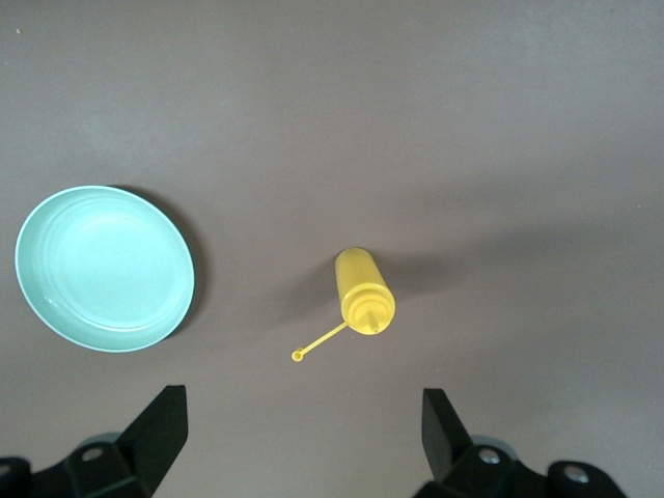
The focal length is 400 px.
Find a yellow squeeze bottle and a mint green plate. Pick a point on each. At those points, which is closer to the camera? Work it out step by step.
Yellow squeeze bottle: at (367, 303), depth ≈ 34.3 cm
Mint green plate: at (105, 267), depth ≈ 47.4 cm
Comparison: 34.3 < 47.4
Closer to the camera: yellow squeeze bottle
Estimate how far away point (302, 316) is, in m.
0.502
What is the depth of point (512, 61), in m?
0.432
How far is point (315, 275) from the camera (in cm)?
48.9
